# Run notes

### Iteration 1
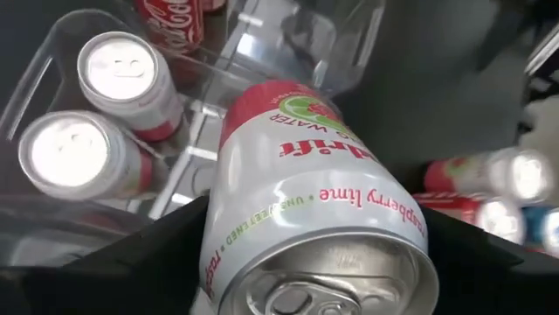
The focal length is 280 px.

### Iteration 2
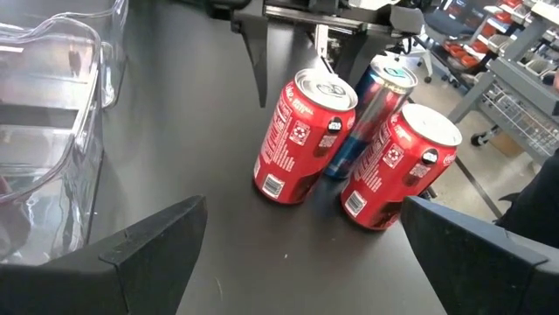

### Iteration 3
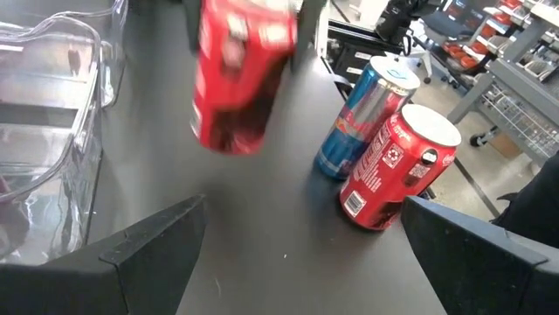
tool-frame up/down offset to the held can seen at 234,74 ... up 5 centimeters
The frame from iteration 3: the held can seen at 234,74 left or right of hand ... left
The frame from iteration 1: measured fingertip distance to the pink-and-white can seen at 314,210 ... 5 centimeters
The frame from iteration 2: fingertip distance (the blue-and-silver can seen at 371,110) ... 19 centimeters
